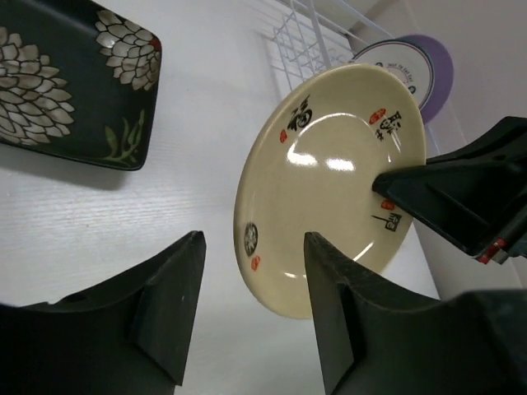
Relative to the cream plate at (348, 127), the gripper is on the left.
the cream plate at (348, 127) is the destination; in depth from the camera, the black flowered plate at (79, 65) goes closer
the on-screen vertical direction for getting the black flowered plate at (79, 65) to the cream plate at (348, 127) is down
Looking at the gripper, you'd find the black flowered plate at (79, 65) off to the left in this shot.
